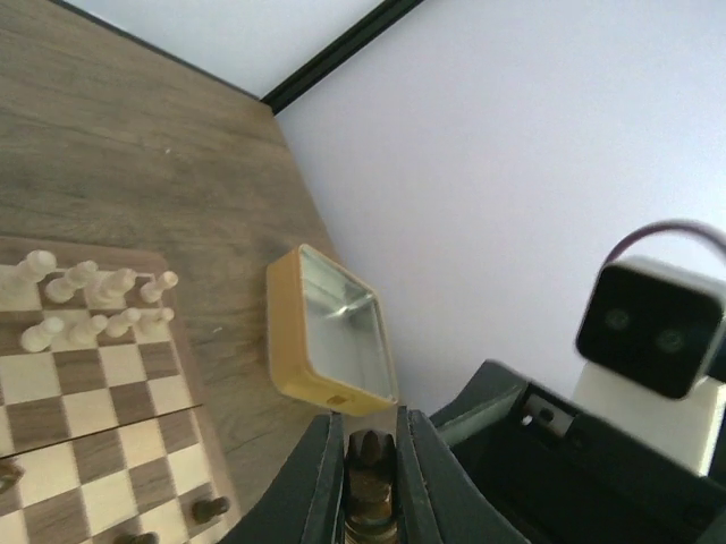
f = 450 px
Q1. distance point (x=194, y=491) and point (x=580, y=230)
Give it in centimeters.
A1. 61.4 cm

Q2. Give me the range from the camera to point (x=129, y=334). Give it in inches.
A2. 13.4 in

